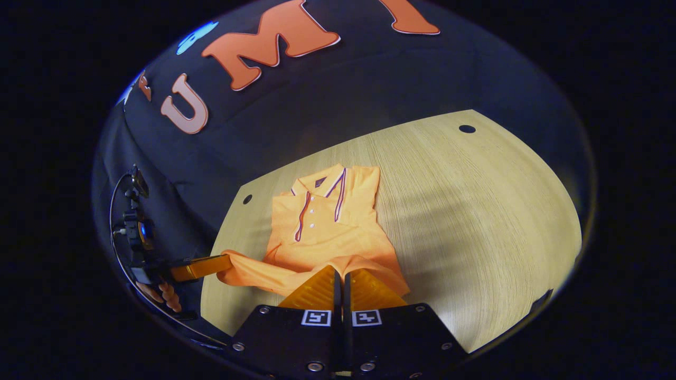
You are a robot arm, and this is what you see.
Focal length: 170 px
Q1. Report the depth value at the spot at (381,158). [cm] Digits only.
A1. 43.2

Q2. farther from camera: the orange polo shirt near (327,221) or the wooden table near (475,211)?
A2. orange polo shirt

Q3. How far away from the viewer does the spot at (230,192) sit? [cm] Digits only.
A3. 69.0

